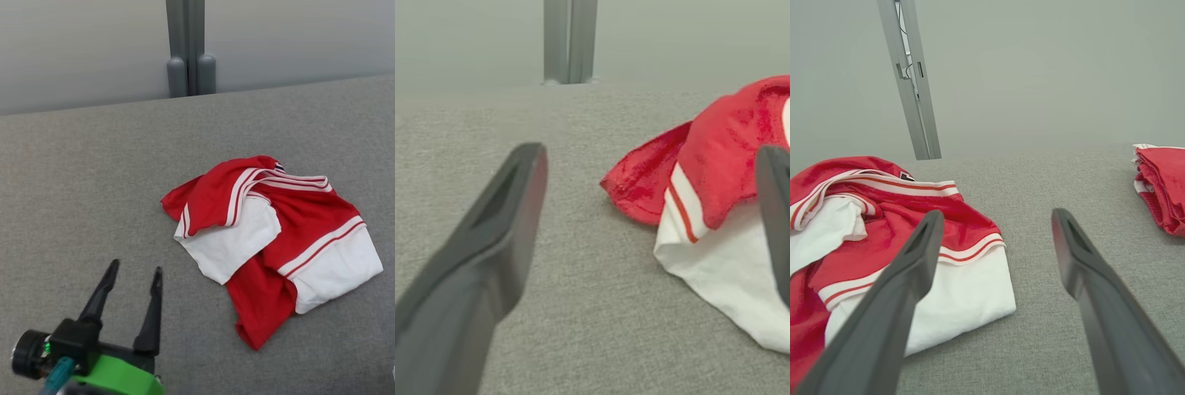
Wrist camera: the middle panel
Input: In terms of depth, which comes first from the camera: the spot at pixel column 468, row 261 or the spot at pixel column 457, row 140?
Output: The spot at pixel column 468, row 261 is in front.
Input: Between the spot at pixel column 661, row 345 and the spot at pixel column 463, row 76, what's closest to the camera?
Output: It looks like the spot at pixel column 661, row 345 is nearer.
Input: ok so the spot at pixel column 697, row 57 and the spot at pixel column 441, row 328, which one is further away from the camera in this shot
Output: It would be the spot at pixel column 697, row 57.
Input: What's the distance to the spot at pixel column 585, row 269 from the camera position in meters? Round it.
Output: Depth: 0.27 m.
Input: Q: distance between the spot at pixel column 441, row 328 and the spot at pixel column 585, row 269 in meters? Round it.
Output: ~0.20 m
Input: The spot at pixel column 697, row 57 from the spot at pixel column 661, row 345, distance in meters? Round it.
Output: I'd say 0.66 m.
